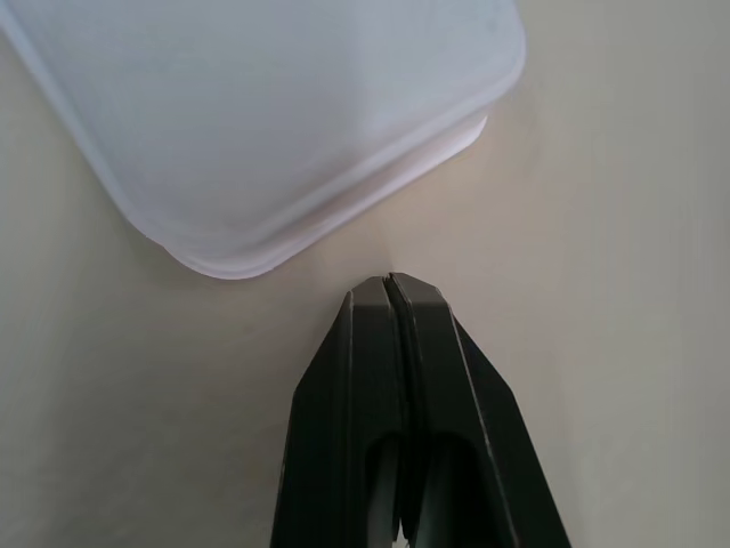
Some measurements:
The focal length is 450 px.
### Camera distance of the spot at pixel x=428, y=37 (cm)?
approximately 9.5 cm

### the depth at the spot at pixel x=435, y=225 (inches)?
approximately 4.2 in

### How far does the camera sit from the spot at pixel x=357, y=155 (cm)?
approximately 9.1 cm

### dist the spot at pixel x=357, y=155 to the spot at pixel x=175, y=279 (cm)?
approximately 4.4 cm

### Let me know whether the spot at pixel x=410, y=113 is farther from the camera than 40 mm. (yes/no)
yes

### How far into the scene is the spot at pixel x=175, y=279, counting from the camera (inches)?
approximately 3.5 in

